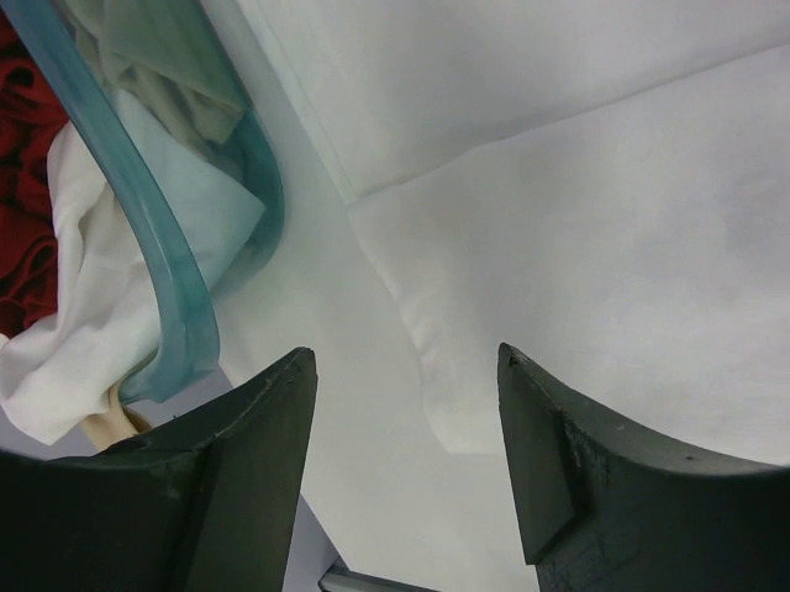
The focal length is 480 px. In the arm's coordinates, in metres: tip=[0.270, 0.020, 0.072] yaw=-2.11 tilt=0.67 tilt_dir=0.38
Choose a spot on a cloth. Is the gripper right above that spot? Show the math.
Cloth: at (62, 364)
Going straight down, the gripper lands at: (483, 287)
Gap right in the image ≈ -0.158 m
Gap up in the image ≈ -0.038 m
Image right, in the arm's axes = (cos(yaw), sin(yaw)) = (cos(-2.11), sin(-2.11)) = (-0.513, -0.858)
Image up, in the arm's axes = (-sin(yaw), cos(yaw)) = (0.858, -0.513)
Move = gap right × image right + gap up × image up = -0.158 × (-0.513, -0.858) + (-0.038) × (0.858, -0.513) = (0.048, 0.155) m
Goal = tip + move = (0.270, 0.020) + (0.048, 0.155) = (0.318, 0.175) m
Length of the move = √(0.048² + 0.155²) = 0.162 m
Lined up (within 0.02 m)? 0.162 ≥ 0.02, so no
